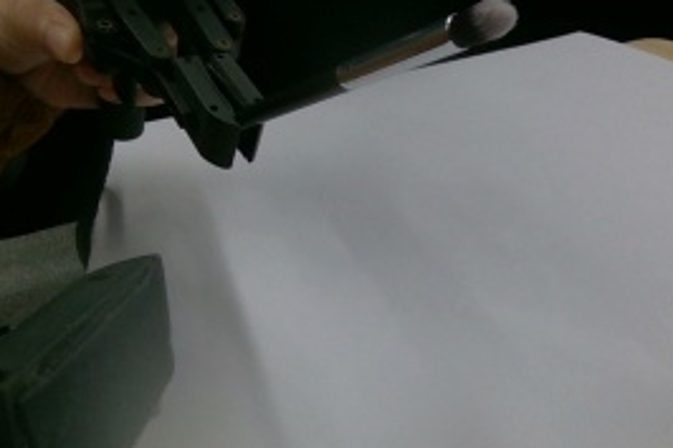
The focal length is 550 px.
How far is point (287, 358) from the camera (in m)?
0.25
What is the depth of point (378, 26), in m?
0.87
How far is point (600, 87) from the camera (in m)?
0.47
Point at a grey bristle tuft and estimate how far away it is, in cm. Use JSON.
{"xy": [481, 24], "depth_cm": 10.9}
